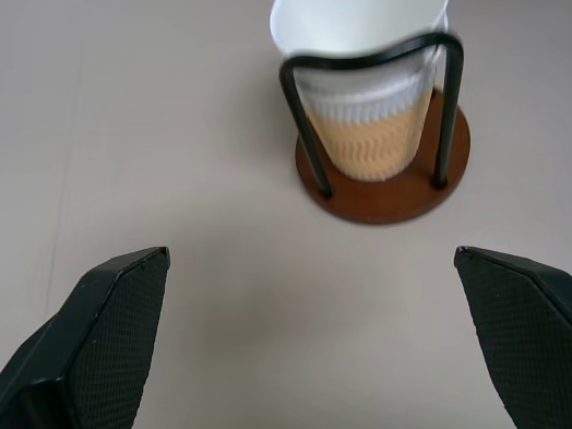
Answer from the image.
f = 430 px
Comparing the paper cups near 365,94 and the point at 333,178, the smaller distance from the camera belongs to the paper cups near 365,94.
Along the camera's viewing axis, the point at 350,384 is 209mm out.
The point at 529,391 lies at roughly 75mm from the camera.
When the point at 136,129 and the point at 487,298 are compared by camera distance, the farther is the point at 136,129.
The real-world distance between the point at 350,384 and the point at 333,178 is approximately 119mm.
